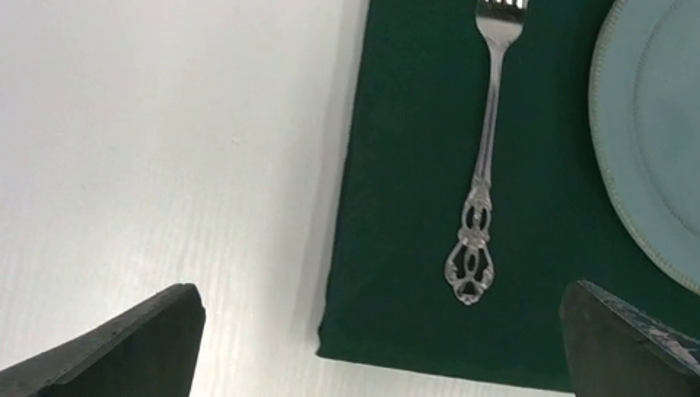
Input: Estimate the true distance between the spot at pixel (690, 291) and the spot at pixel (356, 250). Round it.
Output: 18 centimeters
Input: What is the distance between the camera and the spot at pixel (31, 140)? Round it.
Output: 31 centimeters
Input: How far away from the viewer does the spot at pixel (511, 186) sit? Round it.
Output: 33 centimeters
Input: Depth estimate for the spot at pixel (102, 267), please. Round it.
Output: 31 centimeters
